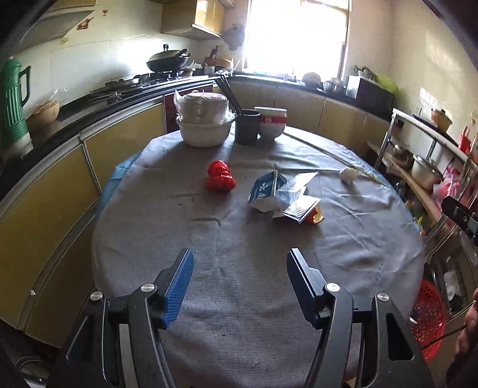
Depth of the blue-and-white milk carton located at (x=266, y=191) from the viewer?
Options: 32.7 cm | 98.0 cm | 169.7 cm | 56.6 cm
32.7 cm
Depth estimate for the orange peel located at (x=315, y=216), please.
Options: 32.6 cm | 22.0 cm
32.6 cm
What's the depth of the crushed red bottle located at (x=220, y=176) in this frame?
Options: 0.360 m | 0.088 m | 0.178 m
0.360 m
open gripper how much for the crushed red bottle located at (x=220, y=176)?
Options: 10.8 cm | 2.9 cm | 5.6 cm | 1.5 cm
5.6 cm
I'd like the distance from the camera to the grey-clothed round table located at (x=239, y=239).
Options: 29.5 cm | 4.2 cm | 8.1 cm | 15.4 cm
29.5 cm
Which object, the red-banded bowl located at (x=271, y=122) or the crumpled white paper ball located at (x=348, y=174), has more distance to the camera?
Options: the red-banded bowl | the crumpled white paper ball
the red-banded bowl
